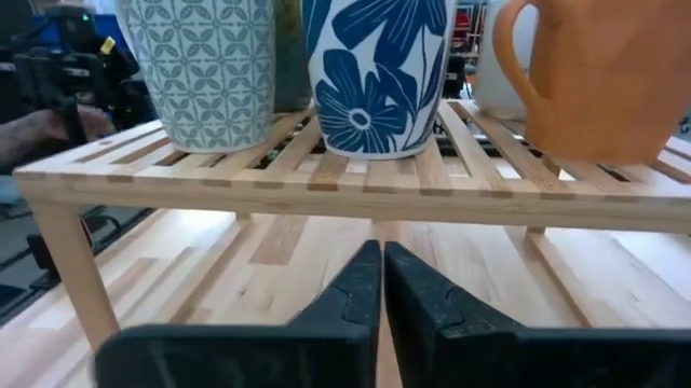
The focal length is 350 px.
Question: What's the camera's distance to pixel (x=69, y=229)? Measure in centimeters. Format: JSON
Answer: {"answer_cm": 20.9}

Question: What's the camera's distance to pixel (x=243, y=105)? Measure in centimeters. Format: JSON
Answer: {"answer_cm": 21.2}

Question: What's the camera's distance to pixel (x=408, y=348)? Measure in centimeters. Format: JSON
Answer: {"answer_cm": 7.4}

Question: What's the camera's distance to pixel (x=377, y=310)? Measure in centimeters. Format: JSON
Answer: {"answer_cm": 6.6}

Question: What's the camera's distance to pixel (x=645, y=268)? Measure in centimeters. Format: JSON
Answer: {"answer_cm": 39.0}

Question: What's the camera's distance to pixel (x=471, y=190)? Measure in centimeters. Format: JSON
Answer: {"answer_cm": 16.7}

